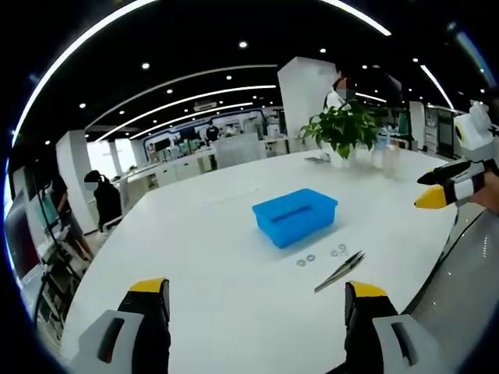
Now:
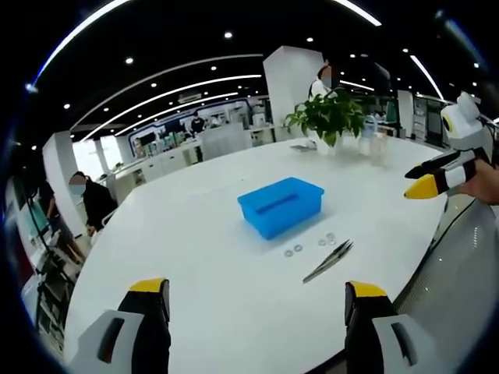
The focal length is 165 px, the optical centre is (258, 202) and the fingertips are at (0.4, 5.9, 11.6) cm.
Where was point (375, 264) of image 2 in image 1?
[385, 275]
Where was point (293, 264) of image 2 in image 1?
[305, 274]
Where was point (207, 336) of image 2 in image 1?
[211, 339]
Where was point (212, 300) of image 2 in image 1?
[220, 304]
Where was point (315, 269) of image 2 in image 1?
[326, 279]
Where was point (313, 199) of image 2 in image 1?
[327, 210]
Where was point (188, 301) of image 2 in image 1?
[194, 304]
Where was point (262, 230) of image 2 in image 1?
[275, 239]
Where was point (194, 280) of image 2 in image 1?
[202, 283]
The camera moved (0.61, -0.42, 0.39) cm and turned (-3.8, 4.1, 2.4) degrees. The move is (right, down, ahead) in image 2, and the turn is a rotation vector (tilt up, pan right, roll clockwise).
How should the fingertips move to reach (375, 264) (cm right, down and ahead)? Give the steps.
In image 1: (385, 275)
Lens distortion: too large to triangulate
Estimated depth ≈ 21.1 cm
Right of the camera ≈ 19.6 cm
Down from the camera ≈ 10.5 cm
From the fingertips = (right, down, depth) - fingertips = (19.6, 10.5, 21.1) - (0.4, 5.9, 11.6) = (19.2, 4.6, 9.5) cm
Between the fingers? no
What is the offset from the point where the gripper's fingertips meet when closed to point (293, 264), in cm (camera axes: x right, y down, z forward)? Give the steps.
In image 1: (305, 274)
Lens distortion: small
Corrected for the turn = (305, 274) rotated by (3.8, -4.1, -2.4) degrees = (294, 258)
Shift in y = 258 - 264 = -6 px, too small to triangulate
Estimated depth ≈ 25.8 cm
Right of the camera ≈ 5.8 cm
Down from the camera ≈ 10.5 cm
From the fingertips = (right, down, depth) - fingertips = (5.8, 10.5, 25.8) - (0.4, 5.9, 11.6) = (5.4, 4.6, 14.2) cm
Between the fingers? no
